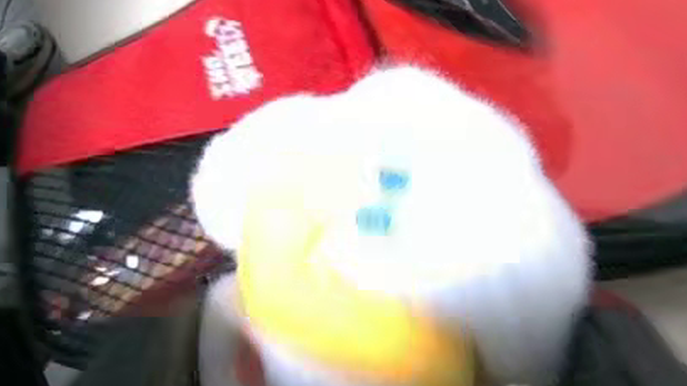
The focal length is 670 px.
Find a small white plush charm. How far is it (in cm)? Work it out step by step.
Position in the image: (411, 282)
Opposite edges: (204, 317), (584, 303)
Apparent size = sqrt((584 - 204)**2 + (317 - 303)**2) = 380 px
Actual size ~ 4.8 cm
Depth = focal length * actual size / apparent size = 670 * 4.8 / 380 = 8.5 cm
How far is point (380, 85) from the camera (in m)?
0.100
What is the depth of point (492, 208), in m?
0.079
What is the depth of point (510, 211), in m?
0.079
